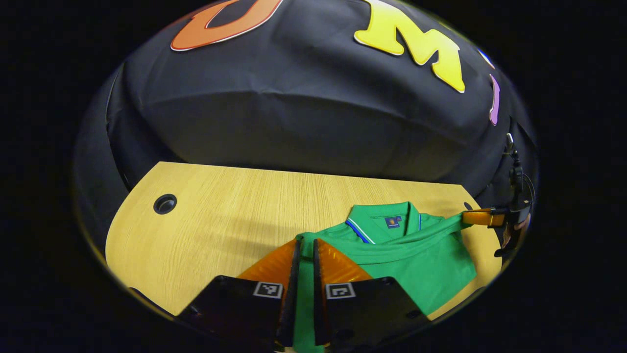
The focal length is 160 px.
[request] Say the depth of the pale wooden worktop seen at column 235, row 215.
[reply] 21.6 cm
[request] Between pixel column 328, row 82 and pixel column 389, row 275, which is further from where the shot was taken?
[reply] pixel column 328, row 82
[request] In terms of depth, which comes first from the camera: pixel column 363, row 226 or pixel column 436, row 179?
[reply] pixel column 363, row 226
[request] Identify the one closer to the camera: pixel column 306, row 217 or pixel column 289, row 261.
[reply] pixel column 289, row 261
[request] How much distance lies between the pale wooden worktop seen at column 235, row 215 and pixel column 270, row 214, point to point?
[reply] 5.7 cm
